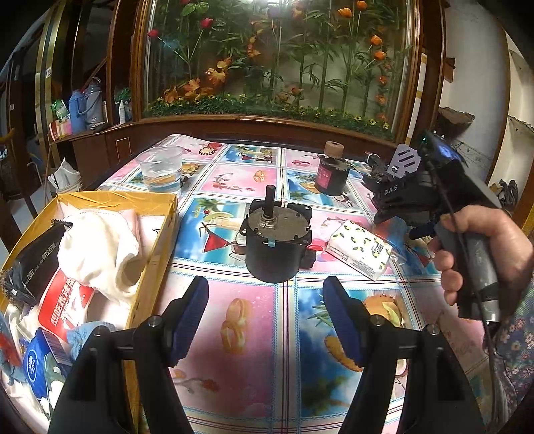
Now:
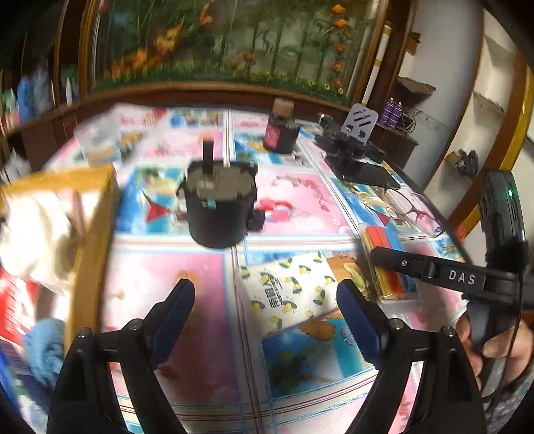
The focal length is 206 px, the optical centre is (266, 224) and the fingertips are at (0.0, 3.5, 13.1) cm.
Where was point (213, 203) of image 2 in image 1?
[273, 242]
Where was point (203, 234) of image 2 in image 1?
[259, 268]
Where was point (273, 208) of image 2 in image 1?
[323, 248]
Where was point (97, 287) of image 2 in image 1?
[154, 302]
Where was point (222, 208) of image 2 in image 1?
[280, 246]
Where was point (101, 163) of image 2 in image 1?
[162, 189]
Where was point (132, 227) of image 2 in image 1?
[191, 253]
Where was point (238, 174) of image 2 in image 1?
[295, 217]
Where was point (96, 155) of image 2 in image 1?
[156, 181]
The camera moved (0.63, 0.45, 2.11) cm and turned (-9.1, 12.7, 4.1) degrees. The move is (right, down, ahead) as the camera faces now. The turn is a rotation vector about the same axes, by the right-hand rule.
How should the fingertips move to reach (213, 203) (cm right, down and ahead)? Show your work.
Same point in image 1: (273, 242)
Lens distortion: small
Corrected for the turn = (273, 242) rotated by (9.1, -12.7, -4.1) degrees = (227, 210)
Shift in x = 227 - 213 = 14 px
Pixels from centre = 227 - 266 = -39 px
Depth = (focal length · move right - pixels from centre · move ahead) / shift = (206 · 0.63 - (-39) · 2.11) / 14 = (129.78 - (-82.29)) / 14 = 212.07 / 14 = 15.1 cm
Right of the camera = (x - centre x) · depth / focal length = (213 - 266) · 15.1 / 206 = -3.9 cm
Down from the camera = (y - centre y) · depth / focal length = (203 - 224) · 15.1 / 206 = -1.5 cm
Offset = (right, down, depth) - fingertips = (-3.9, -1.5, 15.1) - (0.0, 3.5, 13.1) = (-3.9, -5.0, 2.0) cm
Between the fingers? no
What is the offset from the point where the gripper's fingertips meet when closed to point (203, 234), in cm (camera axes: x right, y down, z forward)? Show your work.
Same point in image 1: (259, 268)
Lens distortion: too large to triangulate
Depth ≈ 17.0 cm
Right of the camera = (x - centre x) · depth / focal length = (203 - 266) · 17.0 / 206 = -5.2 cm
Down from the camera = (y - centre y) · depth / focal length = (234 - 224) · 17.0 / 206 = 0.8 cm
Offset = (right, down, depth) - fingertips = (-5.2, 0.8, 17.0) - (0.0, 3.5, 13.1) = (-5.2, -2.7, 3.9) cm
Between the fingers? no
